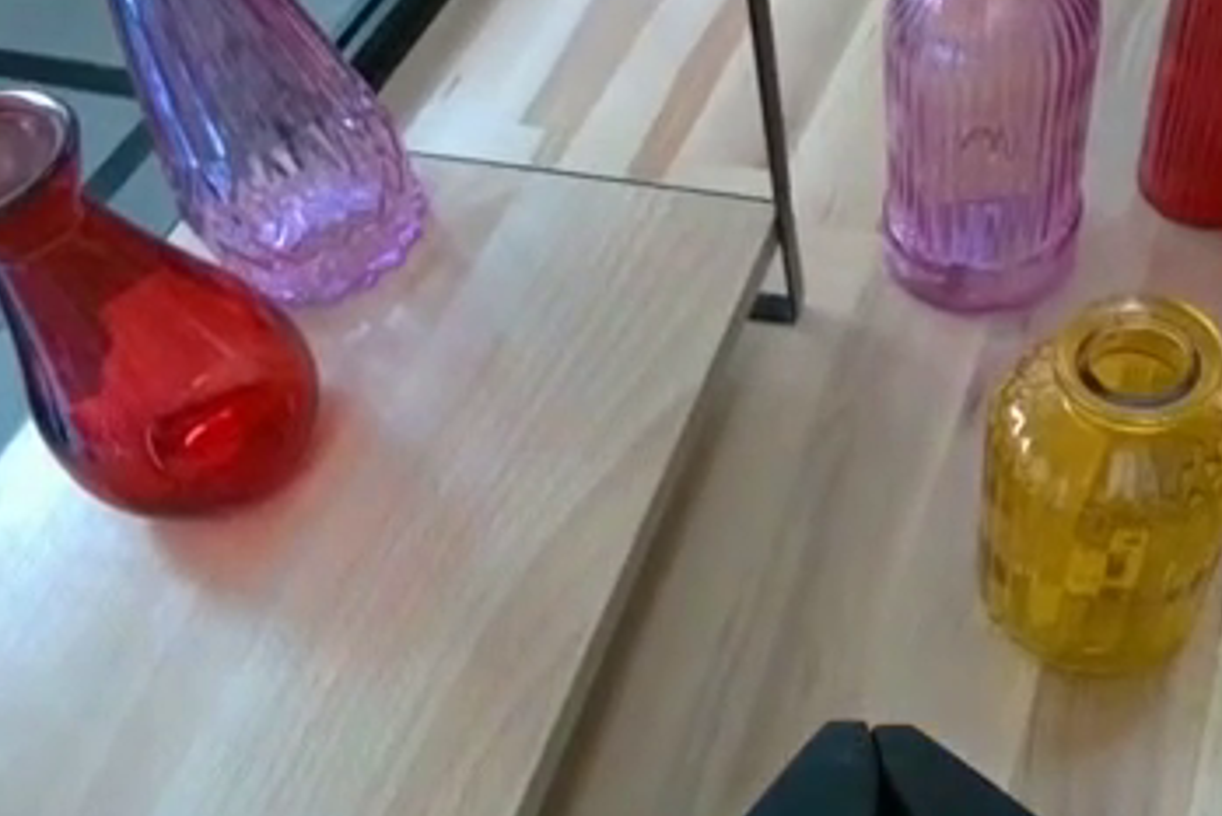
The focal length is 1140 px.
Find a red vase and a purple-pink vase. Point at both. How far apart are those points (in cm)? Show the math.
Red vase: at (166, 358), depth ≈ 27.2 cm
Purple-pink vase: at (992, 8), depth ≈ 29.8 cm
Offset in the image plane ≈ 22.7 cm
Depth offset = 29.8 - 27.2 = 2.6 cm
Distance = √(offset in the image plane² + depth offset²) = √(22.7² + 2.6²) = 22.8 cm
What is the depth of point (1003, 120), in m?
0.317
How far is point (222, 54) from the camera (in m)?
0.290
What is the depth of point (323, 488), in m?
0.309
